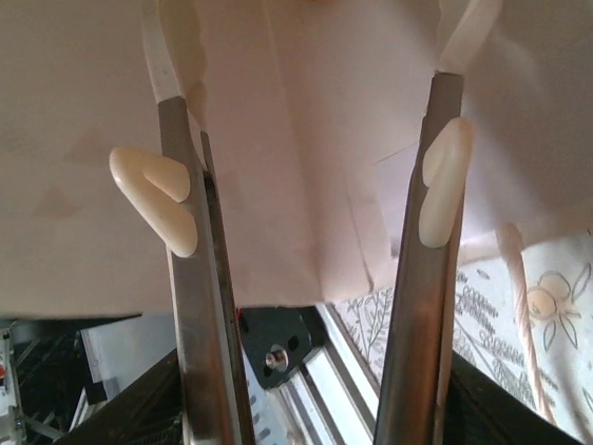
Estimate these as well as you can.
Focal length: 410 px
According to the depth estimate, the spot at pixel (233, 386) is 7.6 cm from the camera.
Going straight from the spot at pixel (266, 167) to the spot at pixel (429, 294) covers 15.3 cm.
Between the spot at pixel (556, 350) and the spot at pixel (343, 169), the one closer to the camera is the spot at pixel (556, 350).
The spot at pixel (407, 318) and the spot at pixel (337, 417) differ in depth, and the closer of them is the spot at pixel (407, 318).
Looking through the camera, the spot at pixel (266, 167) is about 21.6 cm away.
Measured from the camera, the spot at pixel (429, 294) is 7.5 cm away.
